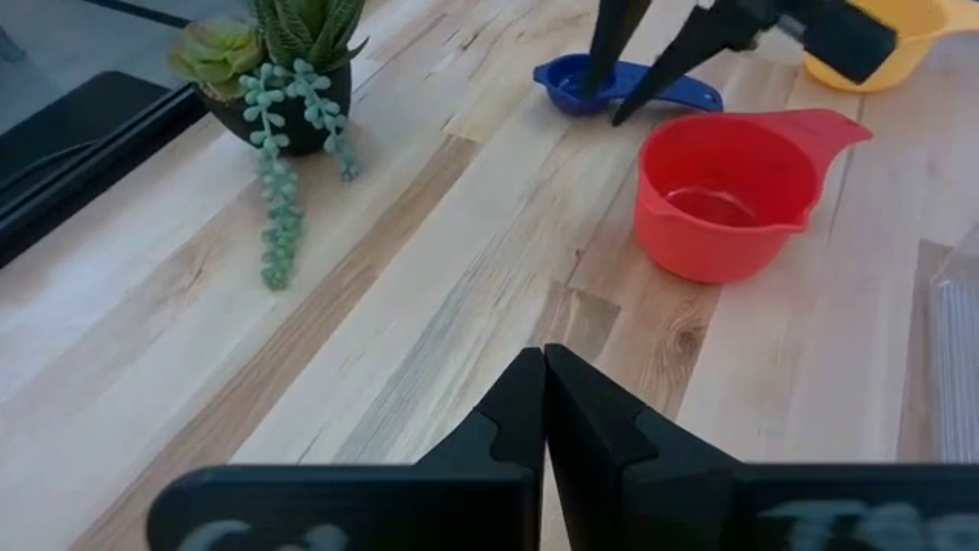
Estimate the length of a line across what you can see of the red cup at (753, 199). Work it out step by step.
Actual size ≈ 8.6 cm
Opposite edges: (751, 113), (756, 271)
Size in the image = √((756 - 751)² + (271 - 113)²) = 158 px
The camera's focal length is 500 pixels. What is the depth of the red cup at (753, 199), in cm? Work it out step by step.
Distance from the camera = focal length · actual size / size in the image = 500 · 8.6 / 158 = 27.2 cm
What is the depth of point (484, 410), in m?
0.07
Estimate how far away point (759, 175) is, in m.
0.28
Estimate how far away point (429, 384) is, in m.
0.25
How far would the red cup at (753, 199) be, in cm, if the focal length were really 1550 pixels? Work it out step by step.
Distance from the camera = focal length · actual size / size in the image = 1550 · 8.6 / 158 = 84.4 cm
